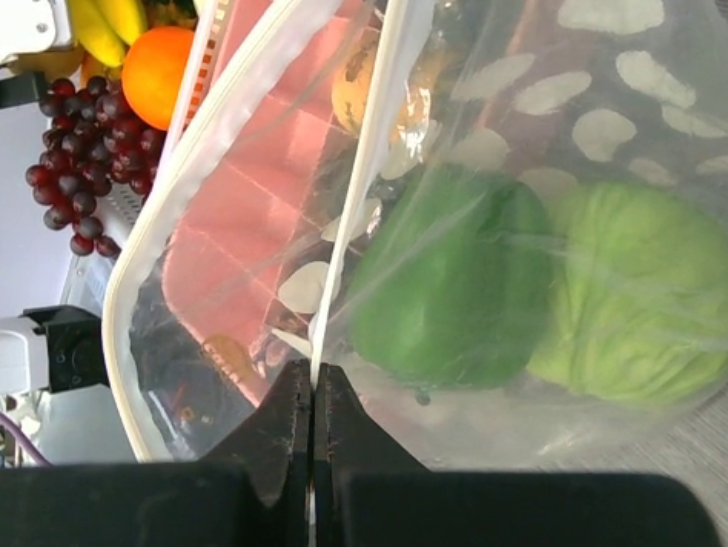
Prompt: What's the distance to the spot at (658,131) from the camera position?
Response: around 0.283 m

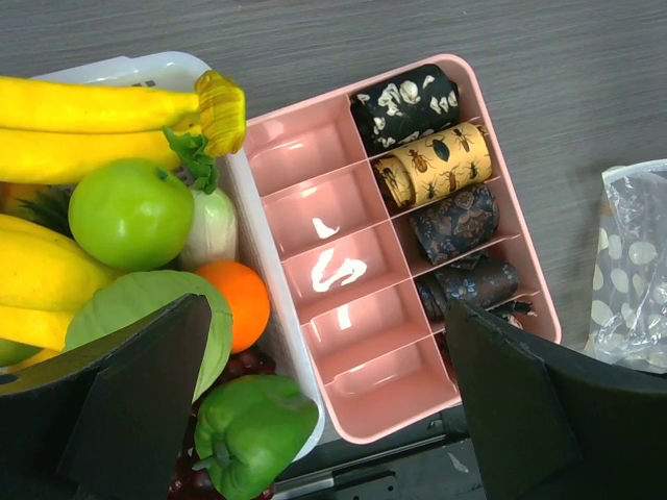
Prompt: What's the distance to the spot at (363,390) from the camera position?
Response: around 0.446 m

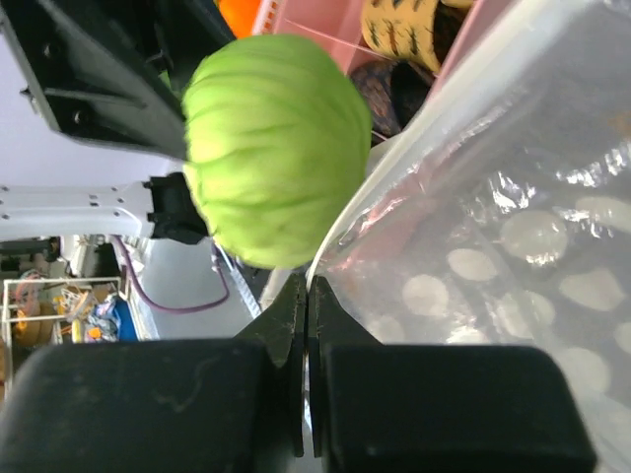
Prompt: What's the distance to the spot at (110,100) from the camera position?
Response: around 0.165 m

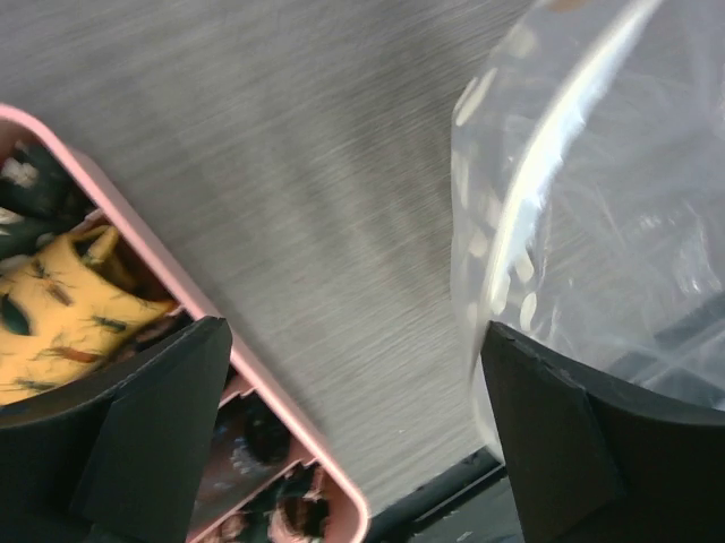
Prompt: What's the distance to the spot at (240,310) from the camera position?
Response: around 0.310 m

